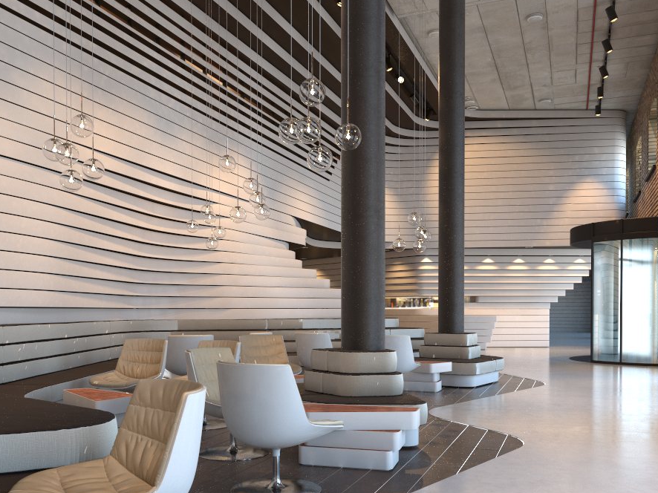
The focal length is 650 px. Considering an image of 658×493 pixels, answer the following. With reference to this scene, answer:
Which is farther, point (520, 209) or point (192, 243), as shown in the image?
point (520, 209)

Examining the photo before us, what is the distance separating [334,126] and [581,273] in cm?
830

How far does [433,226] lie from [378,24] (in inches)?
482

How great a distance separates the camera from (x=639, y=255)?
12508mm

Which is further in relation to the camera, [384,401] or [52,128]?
[52,128]

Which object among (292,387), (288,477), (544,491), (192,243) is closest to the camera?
(292,387)

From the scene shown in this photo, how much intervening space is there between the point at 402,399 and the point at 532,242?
1320 cm

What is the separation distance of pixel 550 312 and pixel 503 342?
1579cm

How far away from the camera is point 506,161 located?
57.6 feet

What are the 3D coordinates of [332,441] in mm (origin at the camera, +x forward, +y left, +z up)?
(4279, -24, -1303)

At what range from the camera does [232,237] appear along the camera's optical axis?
34.5ft

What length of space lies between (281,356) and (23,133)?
3596 mm

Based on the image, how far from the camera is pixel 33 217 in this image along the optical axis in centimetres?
661

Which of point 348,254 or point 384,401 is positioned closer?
point 384,401

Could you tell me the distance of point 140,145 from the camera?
27.4 ft

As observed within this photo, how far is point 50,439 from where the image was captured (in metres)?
2.63

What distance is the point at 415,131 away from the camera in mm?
17655

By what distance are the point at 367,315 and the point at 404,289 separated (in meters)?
13.3

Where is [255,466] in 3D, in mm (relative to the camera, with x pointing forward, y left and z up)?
(4245, 494, -1471)

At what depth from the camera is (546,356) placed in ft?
49.0

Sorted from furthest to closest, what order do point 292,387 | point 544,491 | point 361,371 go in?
point 361,371 > point 544,491 > point 292,387

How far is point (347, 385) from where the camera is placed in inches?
202

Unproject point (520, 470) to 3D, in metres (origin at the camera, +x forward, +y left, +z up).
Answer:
(4.16, -1.24, -1.45)
